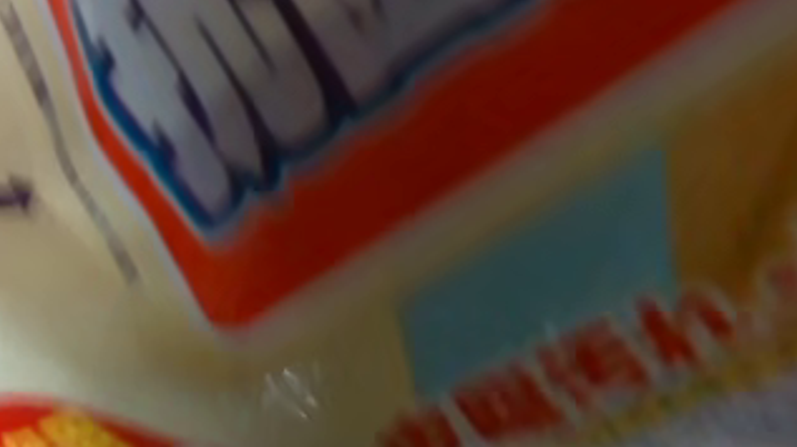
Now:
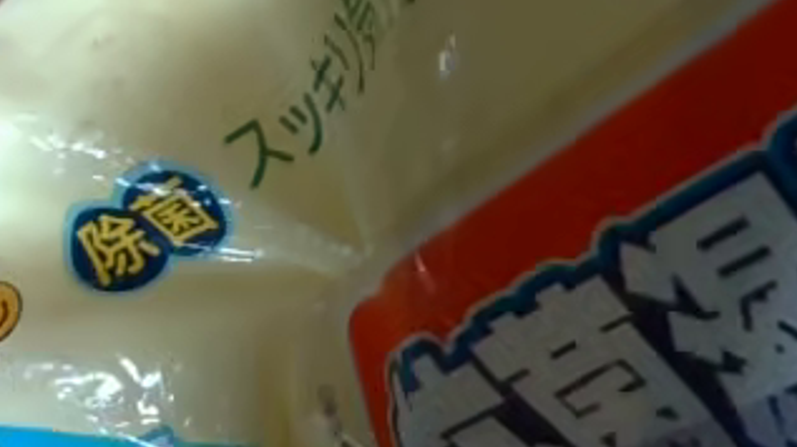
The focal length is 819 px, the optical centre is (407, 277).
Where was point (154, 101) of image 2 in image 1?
out of view
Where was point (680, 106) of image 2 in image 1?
out of view
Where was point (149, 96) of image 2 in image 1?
out of view
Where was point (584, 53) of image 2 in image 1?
out of view
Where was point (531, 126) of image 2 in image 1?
out of view
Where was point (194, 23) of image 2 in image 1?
out of view
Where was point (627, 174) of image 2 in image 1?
out of view
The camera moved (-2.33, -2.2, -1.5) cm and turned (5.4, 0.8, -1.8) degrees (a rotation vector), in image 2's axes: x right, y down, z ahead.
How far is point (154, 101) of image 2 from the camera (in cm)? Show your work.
In image 1: out of view, so can't triangulate
Estimated depth ≈ 10.7 cm
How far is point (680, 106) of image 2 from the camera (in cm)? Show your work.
In image 1: out of view, so can't triangulate
Estimated depth ≈ 8.4 cm
